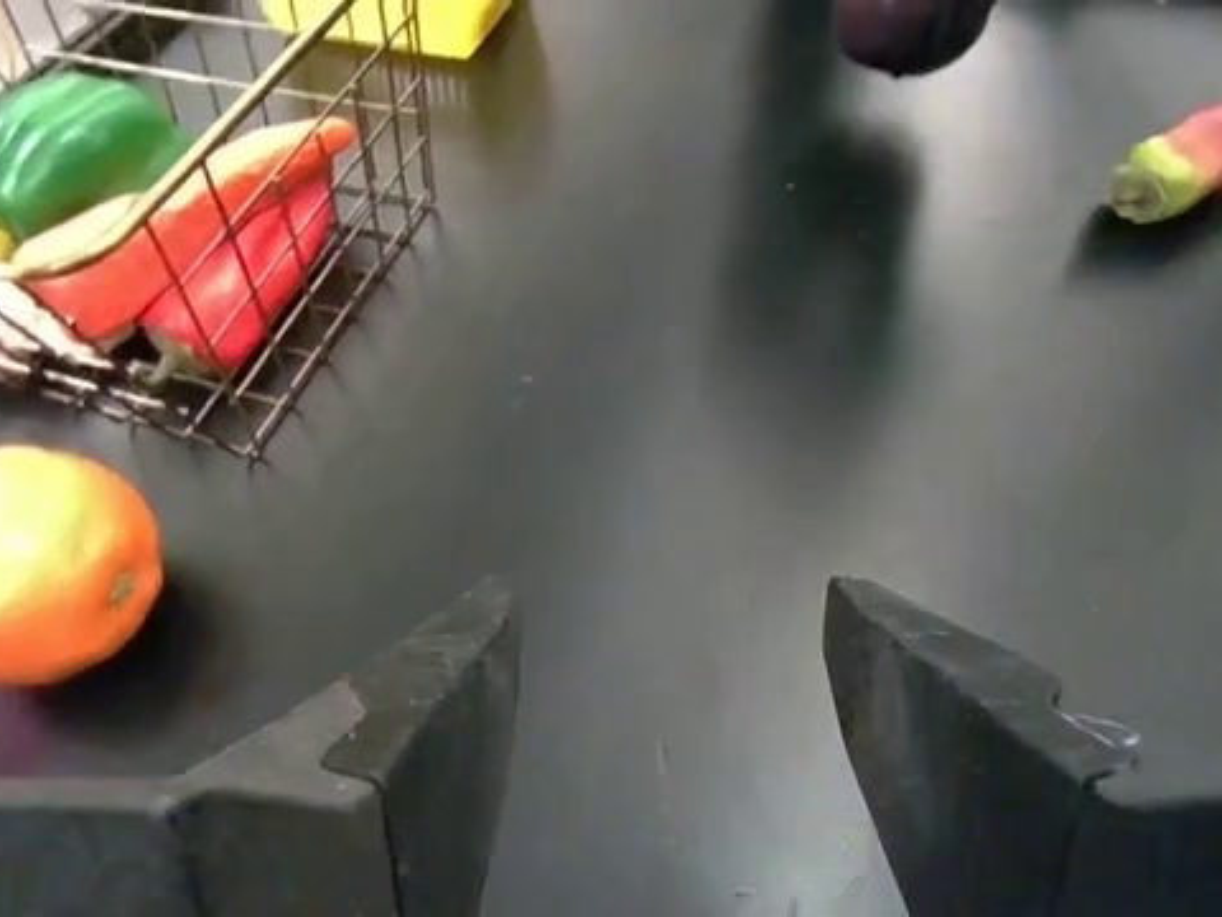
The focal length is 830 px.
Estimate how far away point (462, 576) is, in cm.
28.0
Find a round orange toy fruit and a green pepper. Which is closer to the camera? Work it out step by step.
Round orange toy fruit: at (8, 548), depth ≈ 22.2 cm
Green pepper: at (75, 141), depth ≈ 31.7 cm
Compare the depths: 22.2 < 31.7
Closer: round orange toy fruit
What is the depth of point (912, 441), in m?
0.301
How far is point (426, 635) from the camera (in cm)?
8.5
